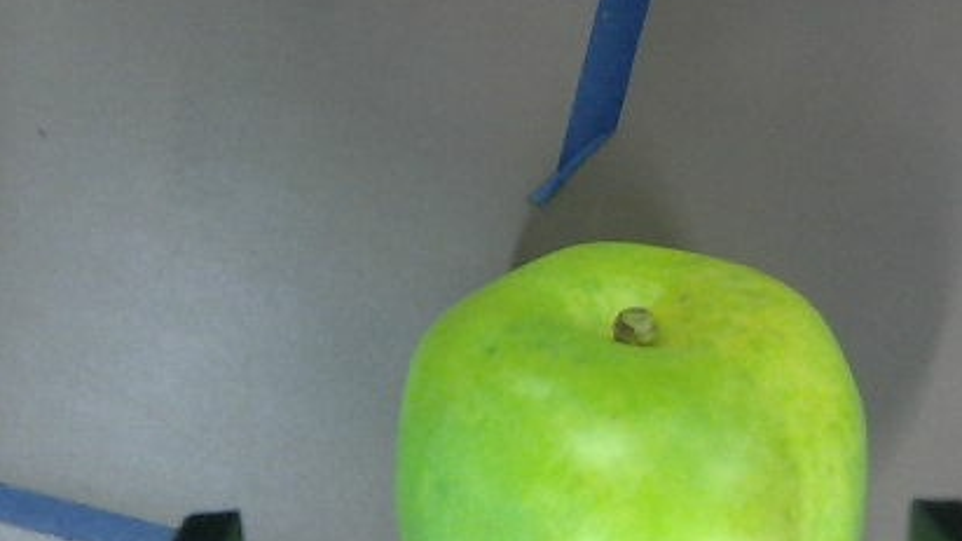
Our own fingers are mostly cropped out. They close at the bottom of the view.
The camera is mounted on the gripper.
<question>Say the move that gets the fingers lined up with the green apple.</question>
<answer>Right: 0.009m, then up: 0.006m</answer>
